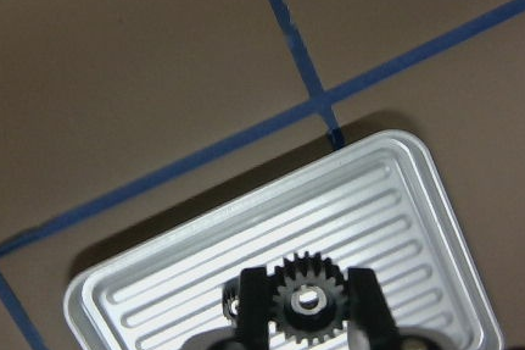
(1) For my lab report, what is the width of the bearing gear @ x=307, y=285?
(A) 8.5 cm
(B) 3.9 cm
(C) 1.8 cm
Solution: C
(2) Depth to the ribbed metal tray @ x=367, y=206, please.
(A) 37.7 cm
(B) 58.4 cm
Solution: A
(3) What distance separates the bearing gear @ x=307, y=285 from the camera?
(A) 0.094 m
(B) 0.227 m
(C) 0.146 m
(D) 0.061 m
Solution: C
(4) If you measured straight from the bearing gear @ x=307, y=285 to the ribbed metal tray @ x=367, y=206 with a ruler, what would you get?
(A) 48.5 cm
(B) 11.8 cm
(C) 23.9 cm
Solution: C
